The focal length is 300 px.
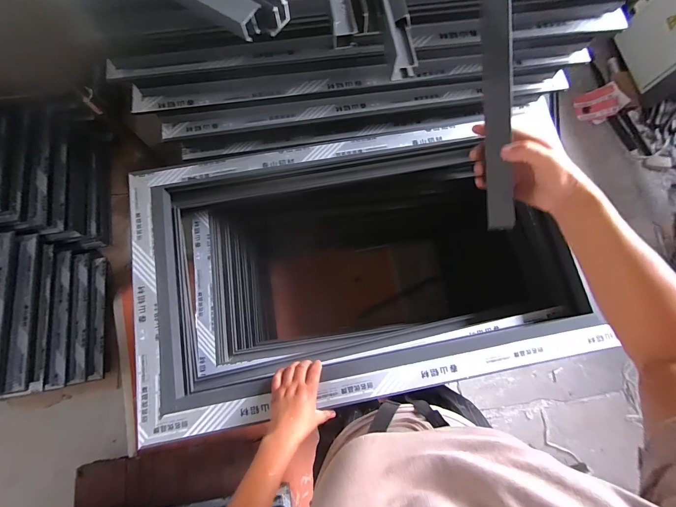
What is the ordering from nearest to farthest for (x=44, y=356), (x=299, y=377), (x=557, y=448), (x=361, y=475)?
(x=361, y=475) < (x=299, y=377) < (x=44, y=356) < (x=557, y=448)

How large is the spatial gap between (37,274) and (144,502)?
960mm

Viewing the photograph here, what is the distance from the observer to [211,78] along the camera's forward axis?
1.950ft

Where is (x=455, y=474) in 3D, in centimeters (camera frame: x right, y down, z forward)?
(10.5, 19.9, 26.9)

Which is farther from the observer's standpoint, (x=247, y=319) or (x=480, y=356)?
(x=247, y=319)

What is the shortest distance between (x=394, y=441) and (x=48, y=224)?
145.0 cm

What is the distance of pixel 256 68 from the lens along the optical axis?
58.2cm

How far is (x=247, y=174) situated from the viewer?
66.6 cm

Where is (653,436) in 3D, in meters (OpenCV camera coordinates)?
(0.291, 0.168, 0.276)

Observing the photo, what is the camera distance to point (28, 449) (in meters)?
1.351

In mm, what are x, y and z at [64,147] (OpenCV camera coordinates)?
(-1120, -436, 1224)

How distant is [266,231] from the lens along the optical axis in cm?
141.4

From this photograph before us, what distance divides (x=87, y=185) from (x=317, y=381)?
1421 mm

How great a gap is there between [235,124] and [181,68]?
157mm

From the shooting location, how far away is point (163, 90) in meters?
0.614

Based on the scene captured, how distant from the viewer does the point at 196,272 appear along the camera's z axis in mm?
760

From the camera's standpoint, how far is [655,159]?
1.637 meters

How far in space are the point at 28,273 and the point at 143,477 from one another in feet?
2.895

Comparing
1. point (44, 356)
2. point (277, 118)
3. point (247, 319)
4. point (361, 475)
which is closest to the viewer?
point (361, 475)

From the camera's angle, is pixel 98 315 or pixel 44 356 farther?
pixel 98 315

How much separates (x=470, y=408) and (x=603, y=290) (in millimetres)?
388

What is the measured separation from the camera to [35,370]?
1.038 metres

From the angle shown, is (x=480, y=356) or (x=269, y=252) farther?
(x=269, y=252)
